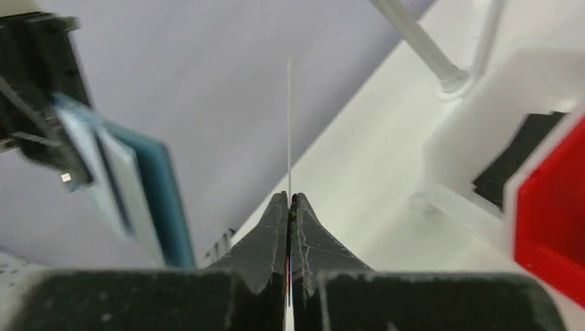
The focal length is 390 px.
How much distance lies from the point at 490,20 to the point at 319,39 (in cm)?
31.0

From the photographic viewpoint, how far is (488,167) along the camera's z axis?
1.317 ft

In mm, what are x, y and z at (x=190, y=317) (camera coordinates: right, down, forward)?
(-8, 13, 32)

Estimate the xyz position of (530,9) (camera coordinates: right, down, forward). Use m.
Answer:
(0.318, -0.209, 0.506)

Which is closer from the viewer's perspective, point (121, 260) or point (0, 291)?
point (0, 291)

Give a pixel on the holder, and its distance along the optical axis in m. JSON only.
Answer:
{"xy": [145, 195], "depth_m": 0.209}

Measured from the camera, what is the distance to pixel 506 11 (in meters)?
0.542

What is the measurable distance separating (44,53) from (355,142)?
478mm

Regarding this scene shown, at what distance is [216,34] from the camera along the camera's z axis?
0.698 m

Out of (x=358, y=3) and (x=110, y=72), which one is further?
(x=358, y=3)

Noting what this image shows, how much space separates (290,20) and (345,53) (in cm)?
12.7

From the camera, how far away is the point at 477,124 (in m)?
0.384

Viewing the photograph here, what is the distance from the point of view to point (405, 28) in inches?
17.28

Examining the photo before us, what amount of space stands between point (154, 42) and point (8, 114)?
44.5 cm

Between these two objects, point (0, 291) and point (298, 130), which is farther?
point (298, 130)

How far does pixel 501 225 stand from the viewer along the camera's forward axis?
31.1cm

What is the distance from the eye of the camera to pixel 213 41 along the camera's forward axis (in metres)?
0.701

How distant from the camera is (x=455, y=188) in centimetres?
40.1
